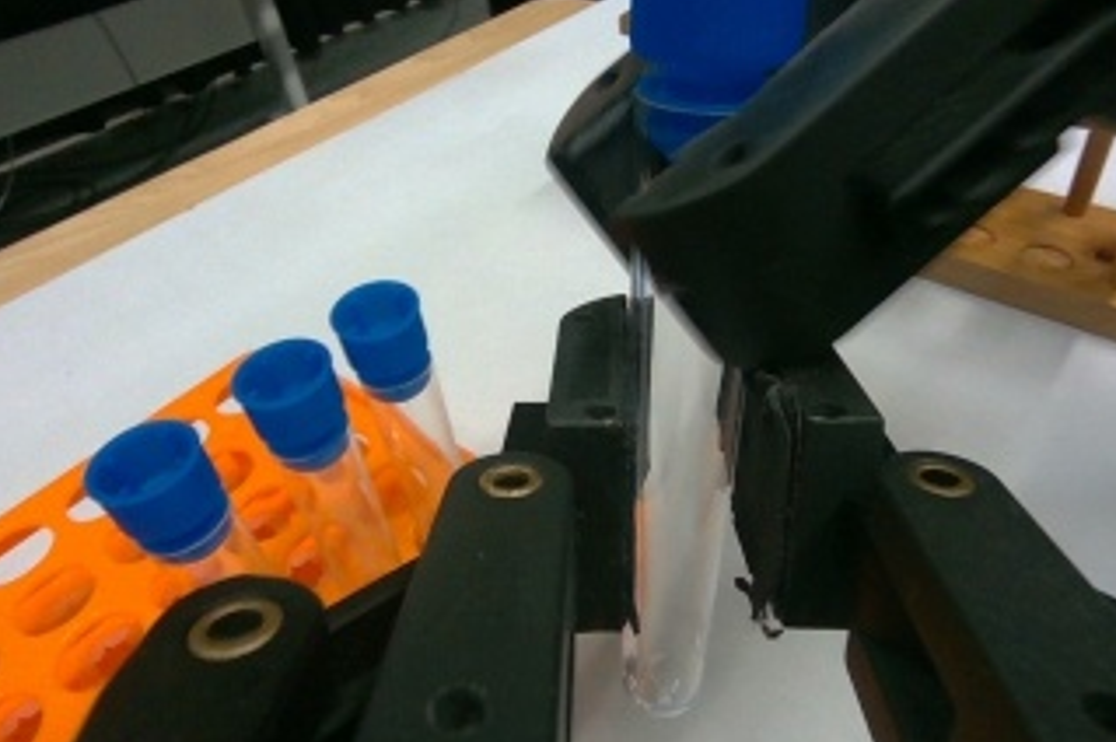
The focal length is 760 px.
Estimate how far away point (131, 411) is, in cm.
29.5
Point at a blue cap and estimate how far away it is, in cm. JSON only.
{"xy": [285, 390], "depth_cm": 12.6}
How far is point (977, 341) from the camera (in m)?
0.290
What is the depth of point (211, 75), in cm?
204.3
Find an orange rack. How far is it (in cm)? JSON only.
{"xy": [5, 635], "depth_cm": 17.3}
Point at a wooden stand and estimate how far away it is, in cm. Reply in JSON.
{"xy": [1086, 264], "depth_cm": 29.7}
